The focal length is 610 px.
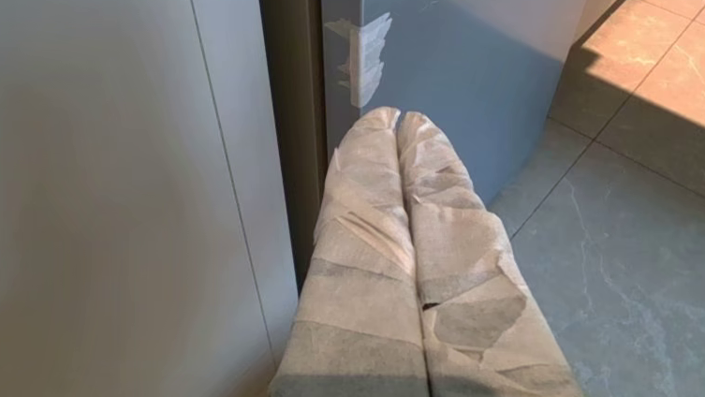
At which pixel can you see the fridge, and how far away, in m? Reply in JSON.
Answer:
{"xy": [462, 9], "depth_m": 0.647}

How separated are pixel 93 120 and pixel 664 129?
1.296 metres

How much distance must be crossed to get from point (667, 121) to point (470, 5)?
0.947m

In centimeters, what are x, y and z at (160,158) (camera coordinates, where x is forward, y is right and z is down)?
(52.4, -16.6, -3.5)

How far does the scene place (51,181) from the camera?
0.440 m

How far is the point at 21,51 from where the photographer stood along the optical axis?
36.6cm

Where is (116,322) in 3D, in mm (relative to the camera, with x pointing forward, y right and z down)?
(594, -228, 118)

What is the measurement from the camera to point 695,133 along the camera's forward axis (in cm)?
137.7

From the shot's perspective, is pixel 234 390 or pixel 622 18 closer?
pixel 234 390

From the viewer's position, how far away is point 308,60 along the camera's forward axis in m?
0.584

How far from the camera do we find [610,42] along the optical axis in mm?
1570

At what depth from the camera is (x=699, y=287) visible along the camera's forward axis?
114.4 centimetres

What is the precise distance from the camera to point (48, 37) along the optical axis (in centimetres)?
37.7

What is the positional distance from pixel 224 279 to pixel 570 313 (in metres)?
0.670

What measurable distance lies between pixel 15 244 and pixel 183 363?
35.2cm

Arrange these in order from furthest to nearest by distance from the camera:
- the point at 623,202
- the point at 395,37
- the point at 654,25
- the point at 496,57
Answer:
1. the point at 654,25
2. the point at 623,202
3. the point at 496,57
4. the point at 395,37

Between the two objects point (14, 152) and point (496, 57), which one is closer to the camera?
point (14, 152)

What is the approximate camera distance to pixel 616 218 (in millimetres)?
1236
